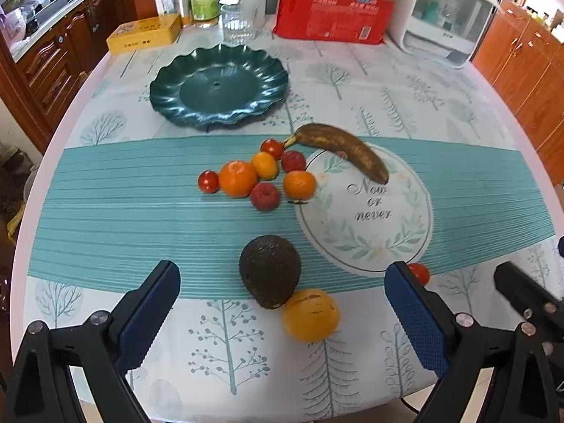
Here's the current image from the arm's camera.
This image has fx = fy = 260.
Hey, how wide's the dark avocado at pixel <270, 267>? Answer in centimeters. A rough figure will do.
6cm
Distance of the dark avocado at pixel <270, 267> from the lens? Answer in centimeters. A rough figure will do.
23cm
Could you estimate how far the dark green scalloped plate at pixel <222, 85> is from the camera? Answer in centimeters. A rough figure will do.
43cm
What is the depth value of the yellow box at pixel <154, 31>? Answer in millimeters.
482mm
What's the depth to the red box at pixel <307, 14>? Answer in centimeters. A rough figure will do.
48cm
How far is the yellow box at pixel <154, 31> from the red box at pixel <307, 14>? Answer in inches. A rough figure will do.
14in
